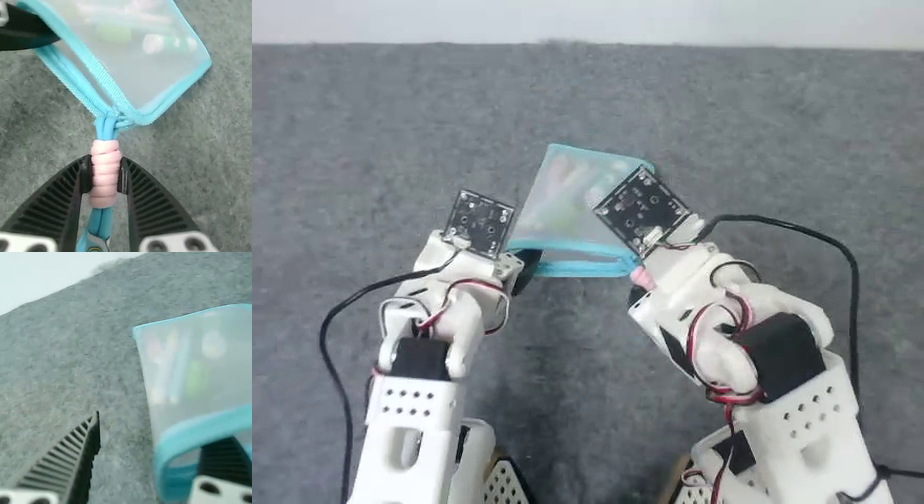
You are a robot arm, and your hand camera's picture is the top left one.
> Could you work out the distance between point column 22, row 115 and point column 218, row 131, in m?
My estimate is 0.243 m.
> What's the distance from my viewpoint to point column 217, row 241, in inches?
Estimated at 11.3 in.
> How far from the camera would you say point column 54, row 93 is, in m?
Maybe 0.277 m.
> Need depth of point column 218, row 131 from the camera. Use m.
About 0.313 m.
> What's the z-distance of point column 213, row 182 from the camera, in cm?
I'd estimate 30.0 cm.
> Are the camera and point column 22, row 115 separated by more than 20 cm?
Yes
